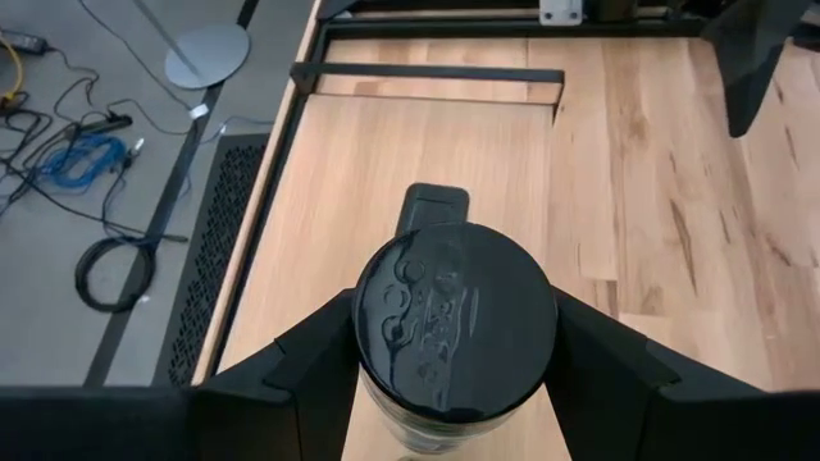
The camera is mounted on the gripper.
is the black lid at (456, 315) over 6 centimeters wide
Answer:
nope
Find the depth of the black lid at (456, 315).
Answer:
8.7 centimeters
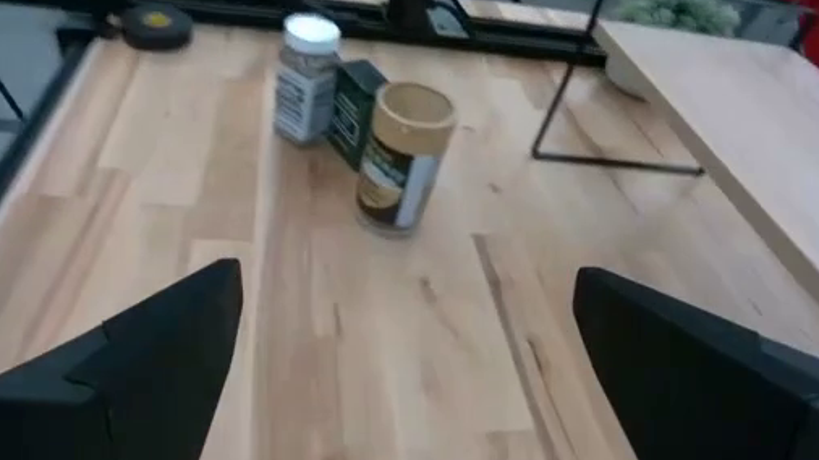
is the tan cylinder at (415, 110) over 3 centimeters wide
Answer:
yep
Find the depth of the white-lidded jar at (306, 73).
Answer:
43.9 centimeters
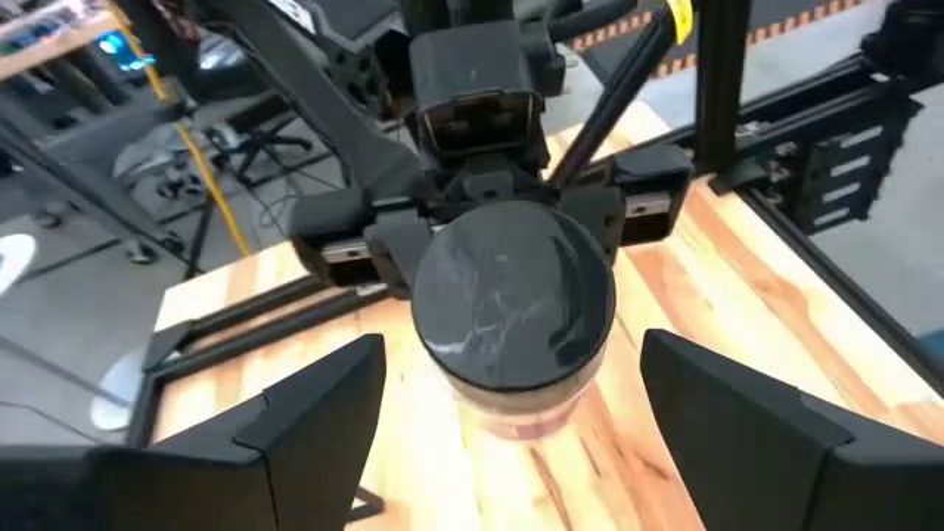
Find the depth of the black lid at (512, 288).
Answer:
11.0 centimeters
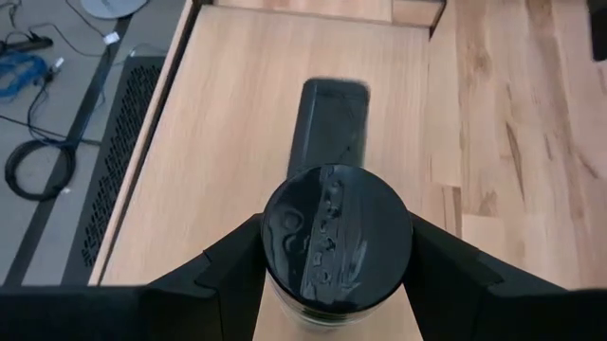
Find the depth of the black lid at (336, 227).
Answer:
8.8 centimeters
